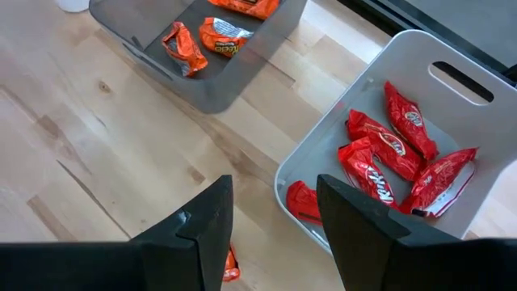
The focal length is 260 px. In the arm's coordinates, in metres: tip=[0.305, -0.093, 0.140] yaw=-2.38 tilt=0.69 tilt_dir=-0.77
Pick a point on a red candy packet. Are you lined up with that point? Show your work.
Red candy packet: pixel (302, 203)
Where the gripper would land if lowered straight down: (273, 213)
Error right in the picture ≈ 0.025 m
Error up in the picture ≈ 0.008 m
Picture right, in the arm's axes = (cos(yaw), sin(yaw)) = (cos(-2.38), sin(-2.38)) = (-0.724, -0.690)
Picture up, in the arm's axes = (-sin(yaw), cos(yaw)) = (0.690, -0.724)
Move = error right × picture right + error up × picture up = 0.025 × (-0.724, -0.690) + 0.008 × (0.690, -0.724) = (-0.013, -0.023) m
Target = tip + move = (0.305, -0.093) + (-0.013, -0.023) = (0.292, -0.116) m
Length of the move = √((-0.013)² + (-0.023)²) = 0.026 m
Lined up (within 0.02 m)? 0.026 ≥ 0.02, so no
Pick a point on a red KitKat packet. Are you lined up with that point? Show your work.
Red KitKat packet: pixel (397, 156)
Where the gripper would land if lowered straight down: (273, 213)
Error right in the picture ≈ 0.119 m
Error up in the picture ≈ 0.051 m
Picture right, in the arm's axes = (cos(yaw), sin(yaw)) = (cos(-2.38), sin(-2.38)) = (-0.724, -0.690)
Picture up, in the arm's axes = (-sin(yaw), cos(yaw)) = (0.690, -0.724)
Move = error right × picture right + error up × picture up = 0.119 × (-0.724, -0.690) + 0.051 × (0.690, -0.724) = (-0.051, -0.119) m
Target = tip + move = (0.305, -0.093) + (-0.051, -0.119) = (0.254, -0.212) m
Length of the move = √((-0.051)² + (-0.119)²) = 0.129 m
Lined up (within 0.02 m)? 0.129 ≥ 0.02, so no
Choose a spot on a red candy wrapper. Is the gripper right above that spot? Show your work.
Red candy wrapper: pixel (405, 114)
Where the gripper would land if lowered straight down: (273, 213)
Error right in the picture ≈ 0.132 m
Error up in the picture ≈ 0.094 m
Picture right, in the arm's axes = (cos(yaw), sin(yaw)) = (cos(-2.38), sin(-2.38)) = (-0.724, -0.690)
Picture up, in the arm's axes = (-sin(yaw), cos(yaw)) = (0.690, -0.724)
Move = error right × picture right + error up × picture up = 0.132 × (-0.724, -0.690) + 0.094 × (0.690, -0.724) = (-0.031, -0.159) m
Target = tip + move = (0.305, -0.093) + (-0.031, -0.159) = (0.274, -0.252) m
Length of the move = √((-0.031)² + (-0.159)²) = 0.162 m
Lined up (within 0.02 m)? 0.162 ≥ 0.02, so no
